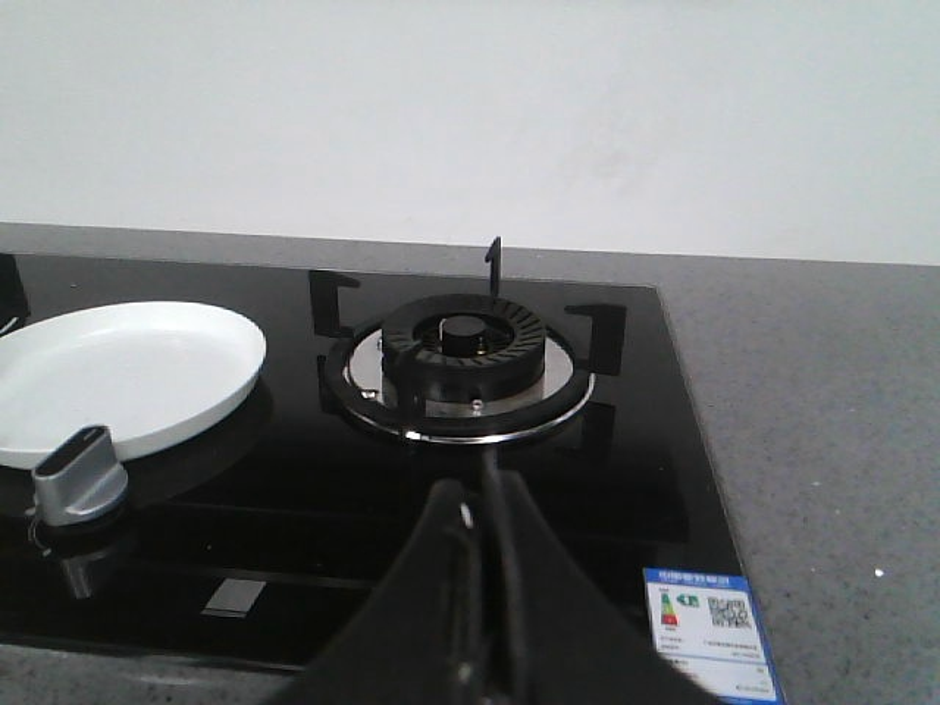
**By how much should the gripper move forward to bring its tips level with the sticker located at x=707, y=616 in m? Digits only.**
0.149

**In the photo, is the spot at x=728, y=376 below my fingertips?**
no

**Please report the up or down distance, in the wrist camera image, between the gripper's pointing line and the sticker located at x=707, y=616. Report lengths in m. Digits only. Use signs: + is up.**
-0.147

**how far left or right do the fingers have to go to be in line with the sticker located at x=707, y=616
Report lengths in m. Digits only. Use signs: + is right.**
+0.098

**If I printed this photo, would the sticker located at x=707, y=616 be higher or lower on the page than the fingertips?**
lower

